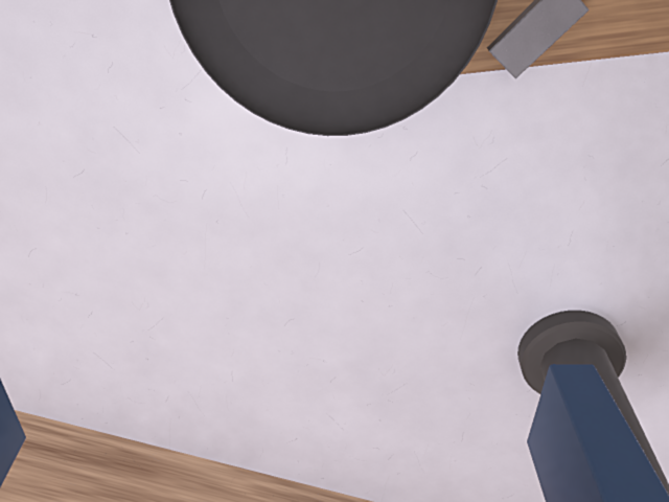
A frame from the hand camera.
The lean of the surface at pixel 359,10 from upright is 90°.
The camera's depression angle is 60°.
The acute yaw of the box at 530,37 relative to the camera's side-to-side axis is 48°.
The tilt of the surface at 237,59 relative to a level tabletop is 23°.
